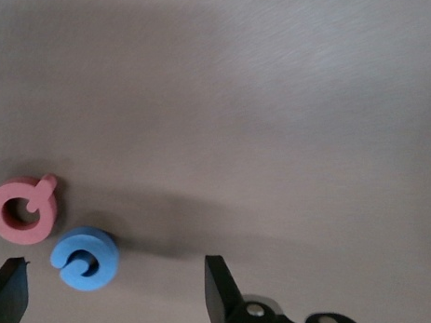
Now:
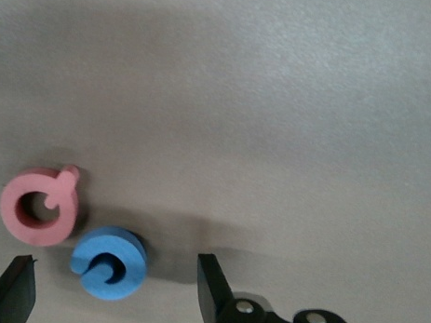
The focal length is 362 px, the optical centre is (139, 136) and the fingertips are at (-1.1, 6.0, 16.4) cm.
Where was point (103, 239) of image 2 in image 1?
[78, 238]
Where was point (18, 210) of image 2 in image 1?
[3, 214]
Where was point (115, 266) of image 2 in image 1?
[90, 261]
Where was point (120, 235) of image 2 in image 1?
[93, 235]
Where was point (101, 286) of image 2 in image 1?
[78, 278]
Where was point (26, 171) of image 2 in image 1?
[10, 180]
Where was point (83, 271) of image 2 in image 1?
[62, 265]
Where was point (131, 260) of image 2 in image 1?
[104, 255]
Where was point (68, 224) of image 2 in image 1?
[48, 225]
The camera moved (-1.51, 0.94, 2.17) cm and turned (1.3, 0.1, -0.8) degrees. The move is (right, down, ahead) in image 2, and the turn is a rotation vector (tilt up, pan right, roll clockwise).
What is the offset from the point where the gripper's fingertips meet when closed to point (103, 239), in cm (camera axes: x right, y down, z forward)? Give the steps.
Same point in image 1: (78, 238)
Lens distortion: small
Without the rotation = (78, 238) rotated by (-1.3, -0.1, 0.8) degrees = (75, 246)
Parallax in x = 75 − 103 = -28 px
Pixels from centre = 75 − 139 = -64 px
Depth = (focal length × move right − pixels from centre × move ahead) / parallax = (362 × (-1.51) − (-64) × 2.17) / (-28) = (-546.62 − (-138.88)) / (-28) = -407.74 / (-28) = 14.6 cm
Right of the camera = (x − centre x) × depth / focal length = (103 − 139) × 14.6 / 362 = -1.5 cm
Down from the camera = (y − centre y) × depth / focal length = (239 − 136) × 14.6 / 362 = 4.2 cm
Offset = (right, down, depth) − fingertips = (-1.5, 4.2, 14.6) − (-1.1, 6.0, 16.4) = (-0.4, -1.8, -1.8) cm
Would closing now pinch that exact spot? no
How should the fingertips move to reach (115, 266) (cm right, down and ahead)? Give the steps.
Same point in image 1: (90, 261)
Lens distortion: small
Without the rotation = (90, 261) rotated by (-1.3, -0.1, 0.8) degrees = (87, 270)
Parallax in x = 87 − 115 = -28 px
Pixels from centre = 87 − 139 = -52 px
Depth = (focal length × move right − pixels from centre × move ahead) / parallax = (362 × (-1.51) − (-52) × 2.17) / (-28) = (-546.62 − (-112.84)) / (-28) = -433.78 / (-28) = 15.5 cm
Right of the camera = (x − centre x) × depth / focal length = (115 − 139) × 15.5 / 362 = -1.0 cm
Down from the camera = (y − centre y) × depth / focal length = (266 − 136) × 15.5 / 362 = 5.6 cm
Offset = (right, down, depth) − fingertips = (-1.0, 5.6, 15.5) − (-1.1, 6.0, 16.4) = (0.1, -0.4, -0.9) cm
Would closing now pinch that exact spot? yes
